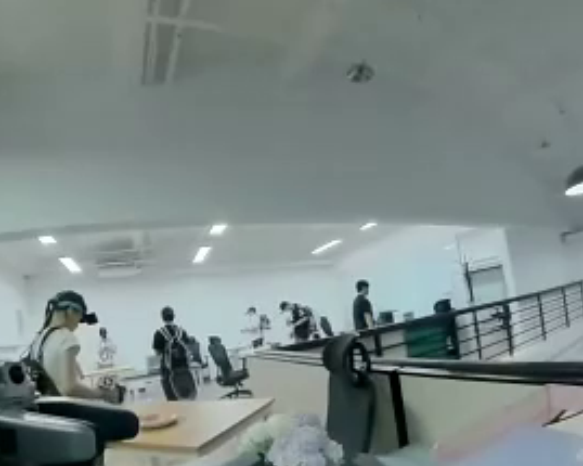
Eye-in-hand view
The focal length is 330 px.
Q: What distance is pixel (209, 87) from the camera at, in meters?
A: approx. 2.887 m
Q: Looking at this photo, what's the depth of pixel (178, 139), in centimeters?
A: approx. 273.1 cm
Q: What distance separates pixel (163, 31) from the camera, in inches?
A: approx. 90.4 in
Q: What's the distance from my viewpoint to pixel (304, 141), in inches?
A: approx. 125.6 in
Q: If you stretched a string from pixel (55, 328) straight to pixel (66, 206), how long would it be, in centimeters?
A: approx. 112.6 cm
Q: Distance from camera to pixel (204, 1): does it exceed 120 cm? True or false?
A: true
